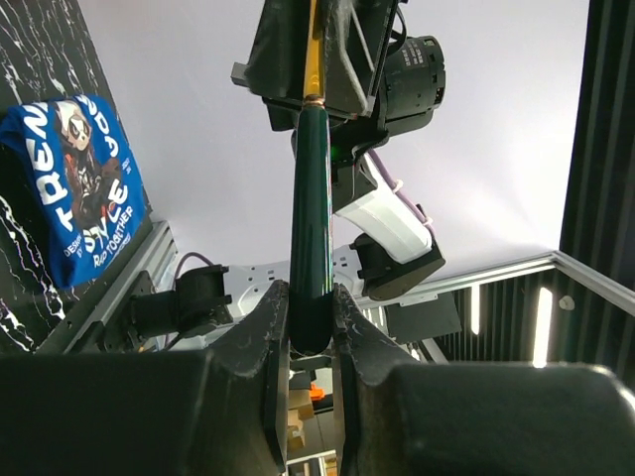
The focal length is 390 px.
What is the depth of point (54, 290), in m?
0.404
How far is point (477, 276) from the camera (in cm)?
96.9
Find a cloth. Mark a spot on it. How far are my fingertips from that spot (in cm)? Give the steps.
Where the fingertips would meet: at (313, 291), depth ≈ 14.9 cm
Cloth: at (69, 143), depth ≈ 42.4 cm
Ahead = object depth − fingertip depth = 42.4 − 14.9 = 27.5 cm
Right of the fingertips ≈ -27.4 cm
Down from the fingertips ≈ -12.8 cm
Straight-line distance = √(ahead² + right² + down²) = √(27.5² + (-27.4)² + (-12.8)²) = 40.9 cm
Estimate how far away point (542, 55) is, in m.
0.788
